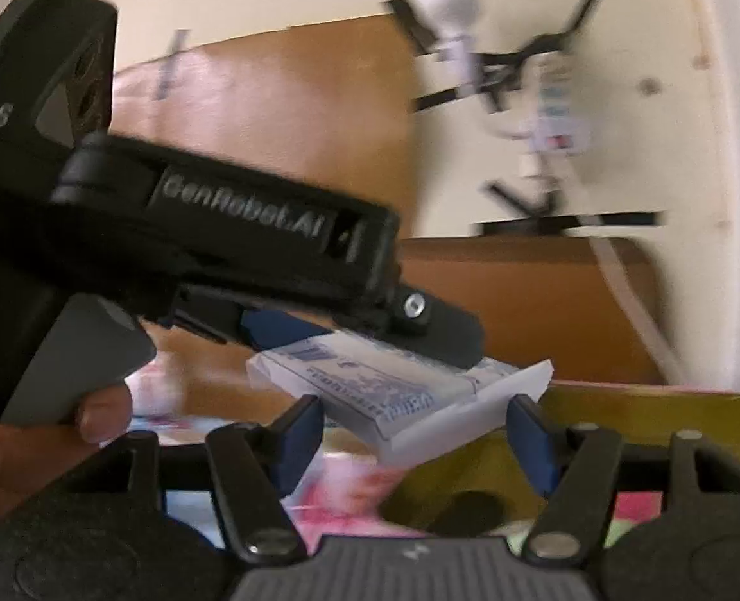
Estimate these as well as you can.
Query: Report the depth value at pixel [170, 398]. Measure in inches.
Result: Roughly 23 in.
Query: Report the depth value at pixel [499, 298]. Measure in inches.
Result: Roughly 21 in.
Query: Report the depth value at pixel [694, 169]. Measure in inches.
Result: Roughly 19 in.
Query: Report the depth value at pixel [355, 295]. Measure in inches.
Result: Roughly 4 in.
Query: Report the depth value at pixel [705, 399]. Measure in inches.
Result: Roughly 15 in.
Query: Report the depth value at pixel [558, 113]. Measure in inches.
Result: Roughly 19 in.
